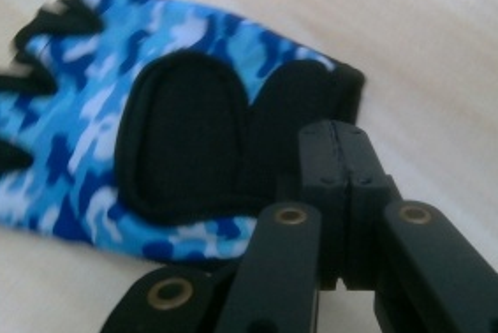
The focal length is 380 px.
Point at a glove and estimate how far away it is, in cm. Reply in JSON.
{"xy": [136, 134], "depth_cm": 11.1}
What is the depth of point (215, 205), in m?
0.103
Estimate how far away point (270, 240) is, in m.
0.063
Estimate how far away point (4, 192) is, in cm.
12.3
